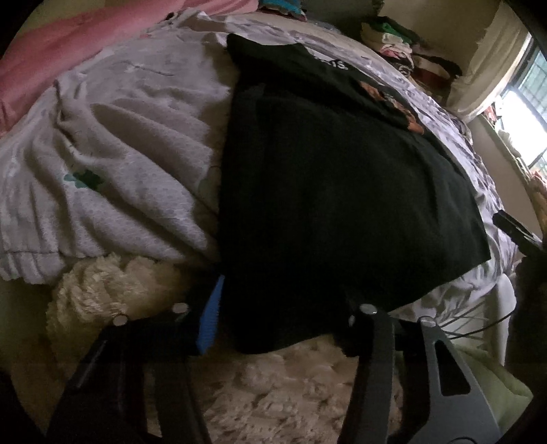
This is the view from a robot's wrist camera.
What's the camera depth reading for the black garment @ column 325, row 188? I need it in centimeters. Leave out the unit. 13.9
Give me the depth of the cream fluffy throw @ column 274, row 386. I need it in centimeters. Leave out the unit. 8.6
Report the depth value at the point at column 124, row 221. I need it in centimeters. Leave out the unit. 10.4
